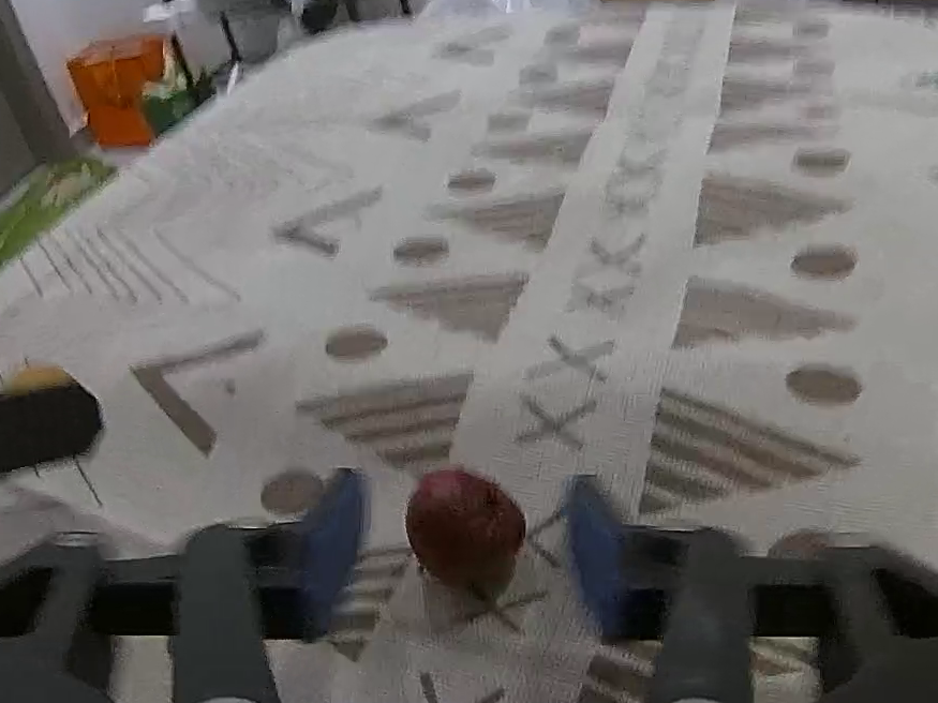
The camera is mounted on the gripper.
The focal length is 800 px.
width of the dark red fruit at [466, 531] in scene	2.4 cm
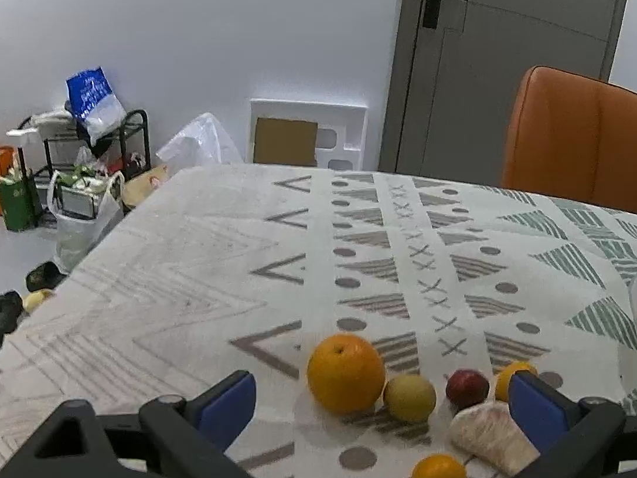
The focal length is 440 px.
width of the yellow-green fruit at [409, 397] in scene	2.8 cm
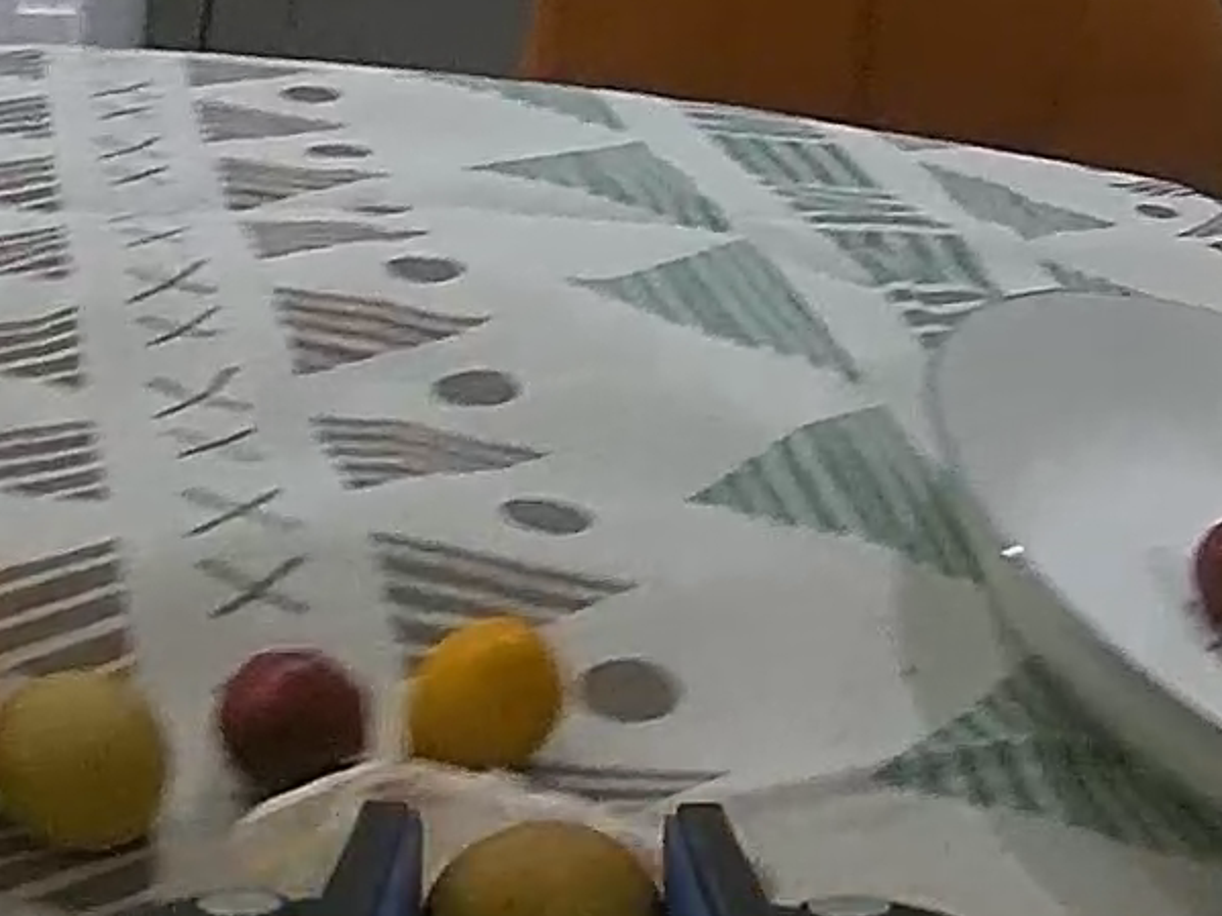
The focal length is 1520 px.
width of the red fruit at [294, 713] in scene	2.3 cm
